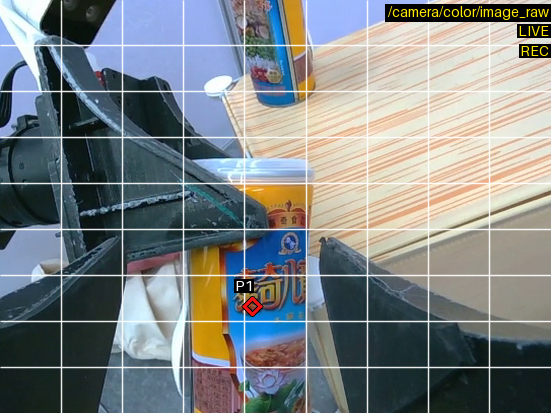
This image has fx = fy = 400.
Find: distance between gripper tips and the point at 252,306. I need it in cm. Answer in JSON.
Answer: {"answer_cm": 4.1}
